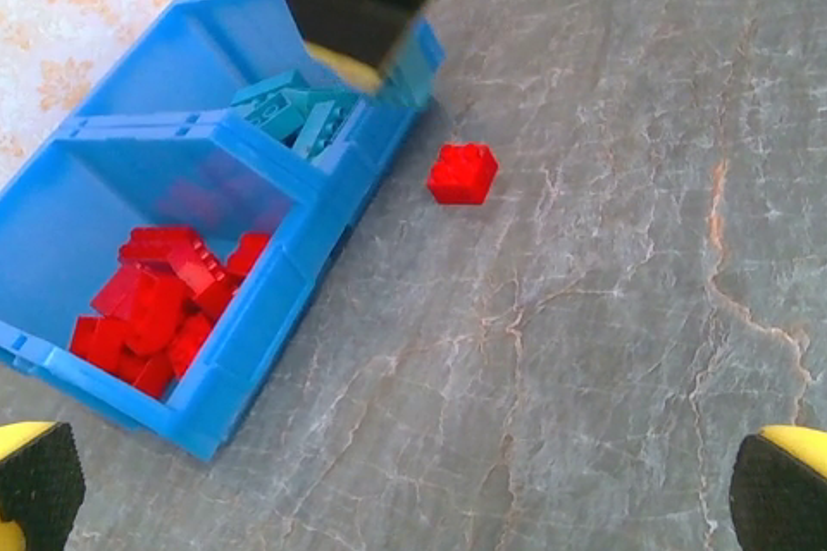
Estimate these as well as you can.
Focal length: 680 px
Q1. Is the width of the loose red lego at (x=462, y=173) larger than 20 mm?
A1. yes

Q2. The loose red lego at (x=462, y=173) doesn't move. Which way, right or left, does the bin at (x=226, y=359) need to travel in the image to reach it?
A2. right

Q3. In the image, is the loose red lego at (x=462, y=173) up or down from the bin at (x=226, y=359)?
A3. up

